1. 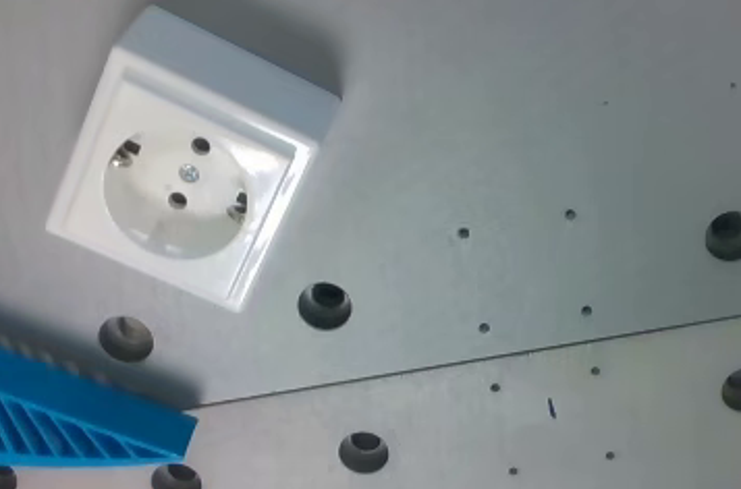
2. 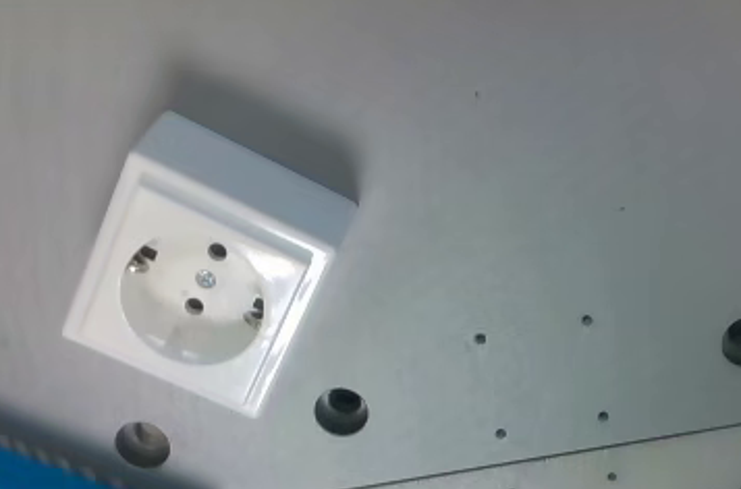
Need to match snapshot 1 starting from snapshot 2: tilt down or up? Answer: down
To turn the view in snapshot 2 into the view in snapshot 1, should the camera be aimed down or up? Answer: down
